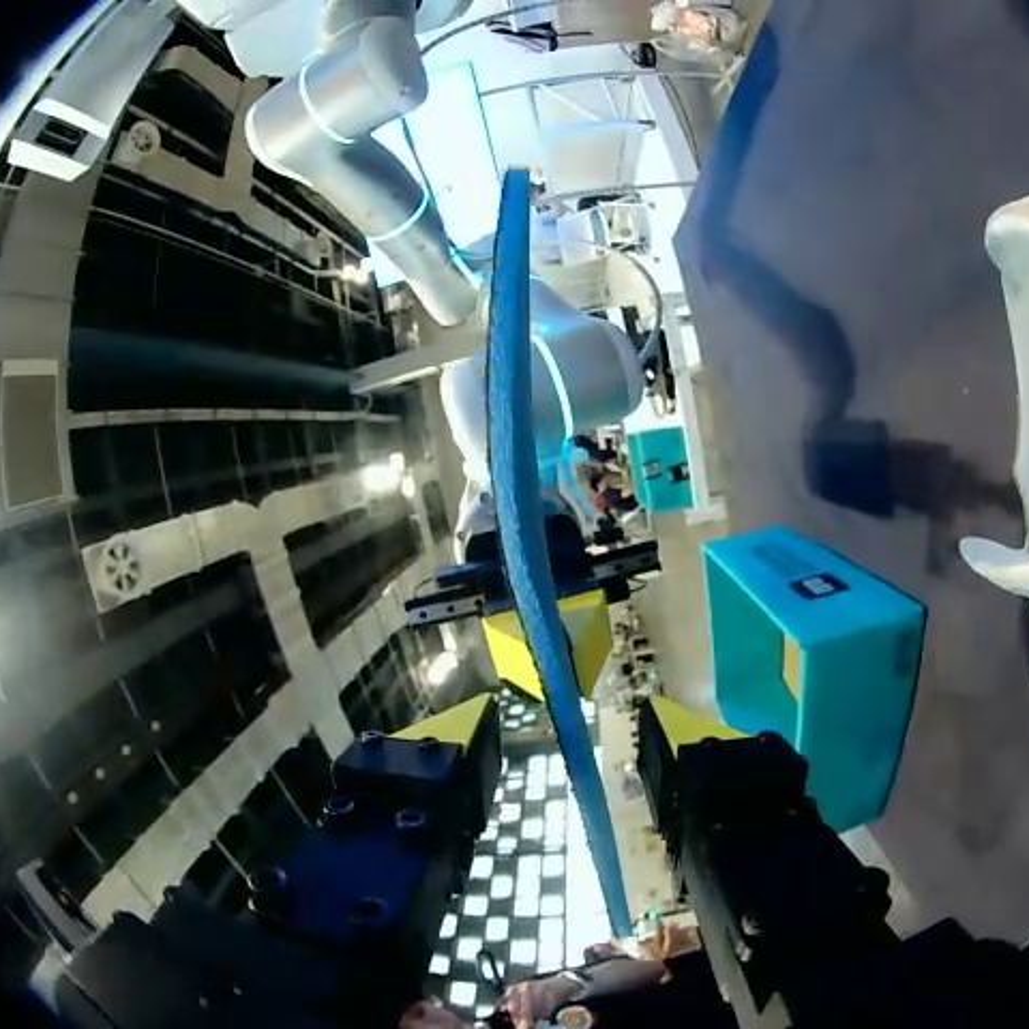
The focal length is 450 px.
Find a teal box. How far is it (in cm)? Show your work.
Position in the image: (659, 466)
Edges: (654, 429), (665, 510)
Apparent size = sqrt((665 - 654)**2 + (510 - 429)**2) = 82 px
Real size ~ 27.6 cm
Depth = focal length * real size / apparent size = 450 * 27.6 / 82 = 151.5 cm
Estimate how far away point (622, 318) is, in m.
4.47
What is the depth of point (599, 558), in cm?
24.2
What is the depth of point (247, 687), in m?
3.78
